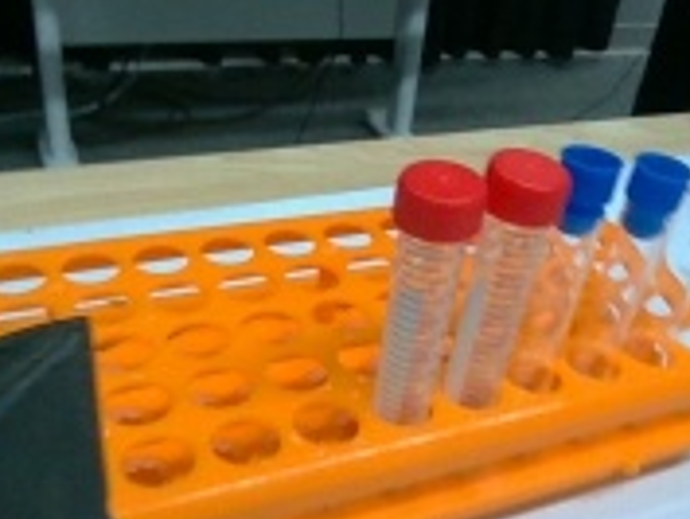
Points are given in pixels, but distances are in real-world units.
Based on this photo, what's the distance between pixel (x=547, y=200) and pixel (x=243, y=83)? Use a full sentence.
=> Pixel (x=547, y=200) and pixel (x=243, y=83) sit about 82 in from each other.
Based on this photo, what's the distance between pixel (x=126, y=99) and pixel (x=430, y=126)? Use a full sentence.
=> Pixel (x=126, y=99) and pixel (x=430, y=126) sit about 29 in from each other.
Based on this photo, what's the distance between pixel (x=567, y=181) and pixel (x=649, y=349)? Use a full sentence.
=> Pixel (x=567, y=181) and pixel (x=649, y=349) sit about 4 in from each other.
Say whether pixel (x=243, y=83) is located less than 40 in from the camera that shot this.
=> No.
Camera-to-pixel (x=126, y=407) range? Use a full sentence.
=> From the viewpoint of this photo, pixel (x=126, y=407) is 9 in away.
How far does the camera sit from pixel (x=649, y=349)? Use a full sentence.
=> The depth at pixel (x=649, y=349) is 11 in.
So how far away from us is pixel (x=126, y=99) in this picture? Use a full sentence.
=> Relative to the camera, pixel (x=126, y=99) sits at a depth of 81 in.
